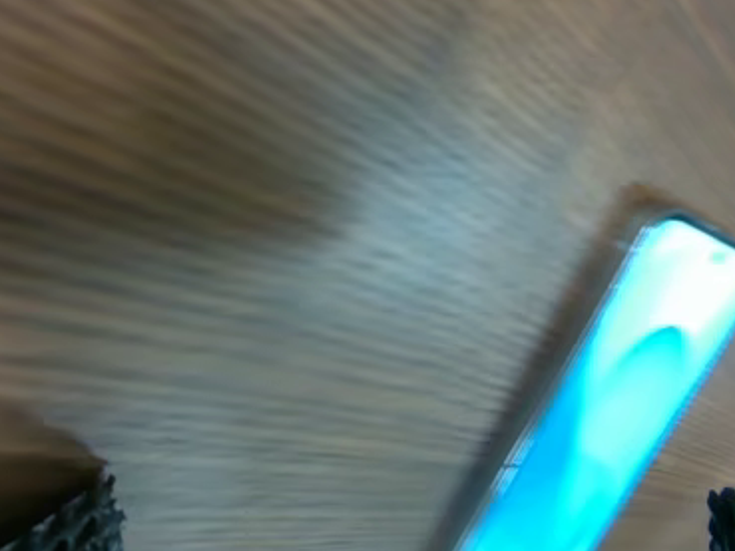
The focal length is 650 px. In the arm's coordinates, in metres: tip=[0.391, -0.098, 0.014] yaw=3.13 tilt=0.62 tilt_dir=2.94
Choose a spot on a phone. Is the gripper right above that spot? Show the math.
Phone: pixel (686, 281)
Where the gripper would land: (326, 403)
Gap right in the image ~ 0.095 m
Gap up in the image ~ -0.004 m
Image right, in the arm's axes = (cos(yaw), sin(yaw)) = (cos(3.13), sin(3.13)) = (-1.000, 0.012)
Image up, in the arm's axes = (-sin(yaw), cos(yaw)) = (-0.012, -1.000)
Move = gap right * image right + gap up * image up = 0.095 * (-1.000, 0.012) + (-0.004) * (-0.012, -1.000) = (-0.095, 0.005) m
Goal = tip + move = (0.391, -0.098) + (-0.095, 0.005) = (0.296, -0.093) m
Length of the move = sqrt((-0.095)**2 + 0.005**2) = 0.095 m
Lined up (within 0.02 m)? 0.095 >= 0.02, so no
